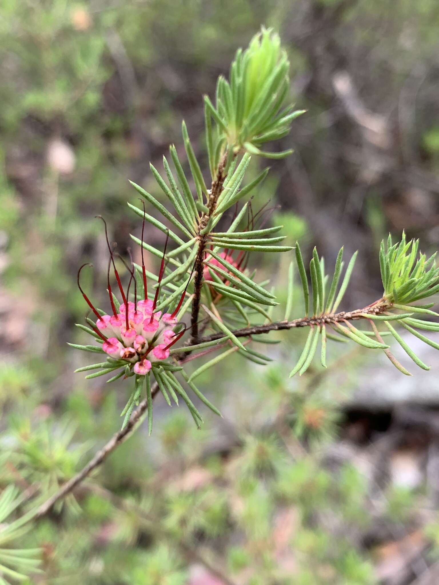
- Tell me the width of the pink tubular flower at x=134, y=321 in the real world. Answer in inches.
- That'd be about 0.6 inches.
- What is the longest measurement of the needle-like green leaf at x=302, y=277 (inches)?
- close to 0.5 inches
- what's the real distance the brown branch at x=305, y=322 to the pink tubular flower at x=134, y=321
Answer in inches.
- Around 1.2 inches.
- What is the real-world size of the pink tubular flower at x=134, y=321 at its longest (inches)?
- It's about 1.1 inches long.
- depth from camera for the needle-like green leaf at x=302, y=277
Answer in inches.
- Depth: 3.3 inches.
